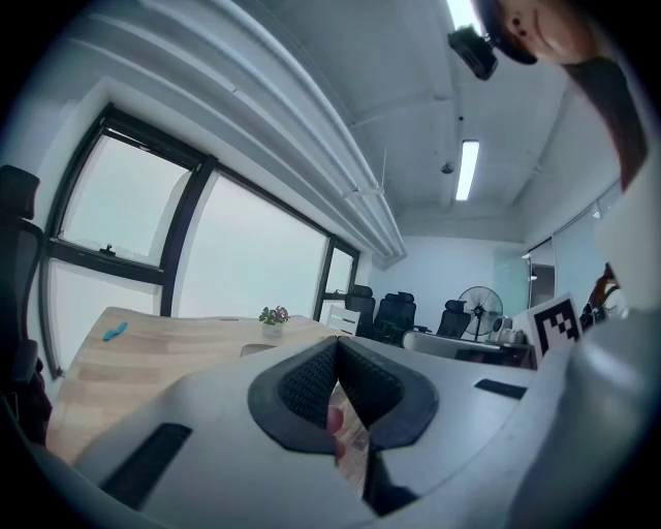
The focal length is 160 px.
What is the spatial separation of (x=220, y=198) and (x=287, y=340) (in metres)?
1.163

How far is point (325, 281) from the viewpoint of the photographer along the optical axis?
7.018 feet

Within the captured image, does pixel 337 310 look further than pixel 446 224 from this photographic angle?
No

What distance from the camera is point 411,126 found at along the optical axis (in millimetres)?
1584

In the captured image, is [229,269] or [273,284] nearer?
[229,269]

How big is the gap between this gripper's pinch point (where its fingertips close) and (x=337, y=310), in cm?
169.9

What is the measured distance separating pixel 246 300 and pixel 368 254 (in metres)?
2.179

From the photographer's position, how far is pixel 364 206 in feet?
5.450

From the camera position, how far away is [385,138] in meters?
1.916

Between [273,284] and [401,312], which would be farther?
[401,312]

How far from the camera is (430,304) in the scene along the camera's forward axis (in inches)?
112.60

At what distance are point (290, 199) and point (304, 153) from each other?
0.467 meters

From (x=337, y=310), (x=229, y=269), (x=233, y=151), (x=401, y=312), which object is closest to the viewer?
(x=233, y=151)

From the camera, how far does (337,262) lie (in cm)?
247.5

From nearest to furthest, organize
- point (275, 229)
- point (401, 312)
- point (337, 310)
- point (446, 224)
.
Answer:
point (275, 229)
point (337, 310)
point (401, 312)
point (446, 224)

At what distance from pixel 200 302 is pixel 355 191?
5.409 feet

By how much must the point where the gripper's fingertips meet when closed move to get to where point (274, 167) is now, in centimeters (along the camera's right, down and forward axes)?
(-45.4, -77.7, 92.1)

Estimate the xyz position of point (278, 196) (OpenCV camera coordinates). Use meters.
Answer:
(-0.528, -0.641, 1.387)

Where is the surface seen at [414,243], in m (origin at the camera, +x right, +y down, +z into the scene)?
(1.875, -0.457, 3.325)

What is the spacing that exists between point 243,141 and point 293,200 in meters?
0.697

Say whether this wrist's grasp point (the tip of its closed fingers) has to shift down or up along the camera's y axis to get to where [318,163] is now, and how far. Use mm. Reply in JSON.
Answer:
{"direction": "up", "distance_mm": 845}

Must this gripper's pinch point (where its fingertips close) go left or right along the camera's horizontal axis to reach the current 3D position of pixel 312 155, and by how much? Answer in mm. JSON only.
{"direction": "left", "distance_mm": 163}

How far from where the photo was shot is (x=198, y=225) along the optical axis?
924mm

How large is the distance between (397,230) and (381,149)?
1.391m

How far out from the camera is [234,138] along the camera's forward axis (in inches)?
29.19

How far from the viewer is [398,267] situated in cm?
340.2

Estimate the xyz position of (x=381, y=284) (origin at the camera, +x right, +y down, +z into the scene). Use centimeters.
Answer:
(112.3, 49.9, 349.1)
